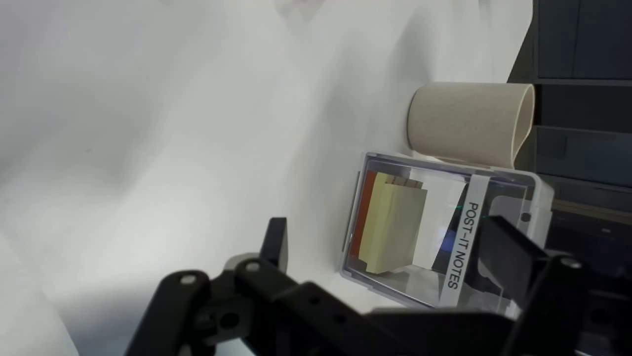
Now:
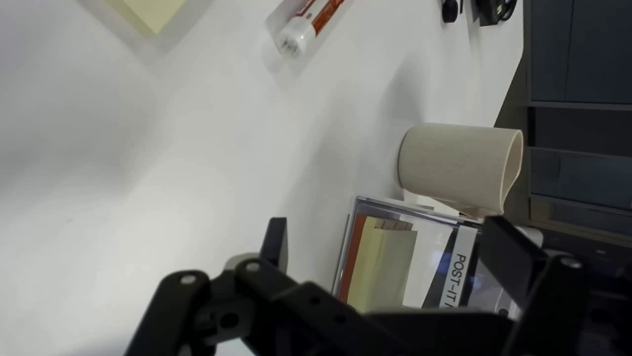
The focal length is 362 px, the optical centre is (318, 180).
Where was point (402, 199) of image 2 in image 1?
[411, 156]
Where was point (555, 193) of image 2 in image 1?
[561, 172]
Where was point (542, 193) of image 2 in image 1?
[548, 172]
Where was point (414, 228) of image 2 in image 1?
[423, 187]
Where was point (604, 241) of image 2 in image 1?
[610, 219]
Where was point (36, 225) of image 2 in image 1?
[56, 153]
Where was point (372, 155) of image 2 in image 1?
[381, 112]
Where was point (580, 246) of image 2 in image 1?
[586, 225]
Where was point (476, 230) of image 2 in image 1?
[488, 178]
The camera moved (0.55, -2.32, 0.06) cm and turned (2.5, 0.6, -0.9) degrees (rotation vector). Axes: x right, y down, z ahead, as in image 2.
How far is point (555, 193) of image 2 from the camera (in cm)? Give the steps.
Same point in image 1: (561, 172)
Lens distortion: small
Corrected for the turn = (561, 172) rotated by (-2.5, -0.6, 0.9) degrees = (556, 192)
Shift in x = 556 - 555 = 1 px, too small to triangulate
Estimated depth ≈ 479.6 cm
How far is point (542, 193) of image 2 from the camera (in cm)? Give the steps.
Same point in image 1: (548, 172)
Lens distortion: small
Corrected for the turn = (548, 172) rotated by (-2.5, -0.6, 0.9) degrees = (543, 191)
Shift in y = 191 - 193 = -2 px, too small to triangulate
Estimated depth ≈ 488.2 cm
